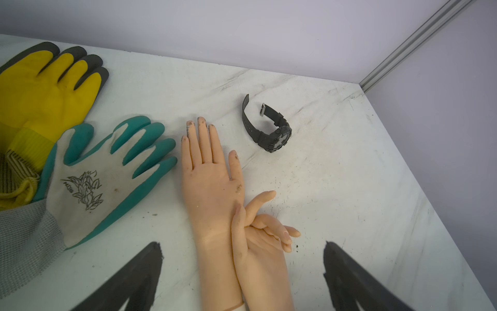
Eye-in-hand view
Question: how far left-right is the yellow glove @ <40, 88> relative to the hand
Report lengths in centimeters. Just the number. Count right as positive.
Answer: -26.4

Question: State the lateral offset of the black watch with respect to the gripper tips. Report lengths in centimeters. Just the number. Count right as positive.
Answer: 6.0

Question: from the fingertips, is the teal glove @ <107, 172> under 10 centimetres away
Answer: No

